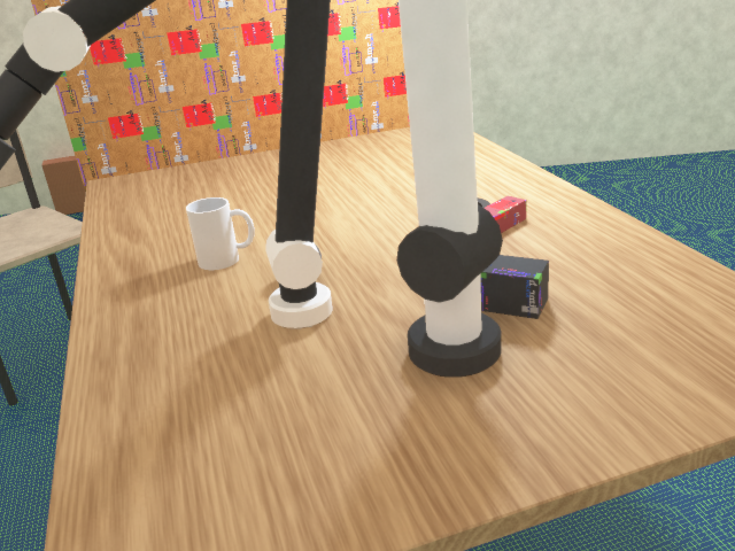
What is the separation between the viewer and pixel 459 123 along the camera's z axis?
0.792 metres

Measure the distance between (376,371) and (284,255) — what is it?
0.696 feet

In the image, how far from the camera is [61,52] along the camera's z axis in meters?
0.903

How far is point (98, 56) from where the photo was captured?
1704 mm

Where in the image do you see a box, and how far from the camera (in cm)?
[515,286], 101.0 cm

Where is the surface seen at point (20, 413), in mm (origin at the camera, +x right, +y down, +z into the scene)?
(-1077, 430, 2249)

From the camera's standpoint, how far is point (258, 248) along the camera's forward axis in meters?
1.336

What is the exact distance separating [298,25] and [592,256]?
615 millimetres

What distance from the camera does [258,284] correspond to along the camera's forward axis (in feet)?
3.946

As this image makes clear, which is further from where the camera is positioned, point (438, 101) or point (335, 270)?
point (335, 270)

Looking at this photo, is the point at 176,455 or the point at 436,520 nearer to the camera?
the point at 436,520

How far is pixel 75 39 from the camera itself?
901 mm

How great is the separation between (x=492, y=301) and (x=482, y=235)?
0.643 ft

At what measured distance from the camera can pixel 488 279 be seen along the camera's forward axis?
40.32 inches

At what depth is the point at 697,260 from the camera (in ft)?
3.728

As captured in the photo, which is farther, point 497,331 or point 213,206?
point 213,206

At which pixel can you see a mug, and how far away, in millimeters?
(216,232), 1240 millimeters

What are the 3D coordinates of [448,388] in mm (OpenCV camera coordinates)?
(102, 143, 890)

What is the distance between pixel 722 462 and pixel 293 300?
1308 millimetres
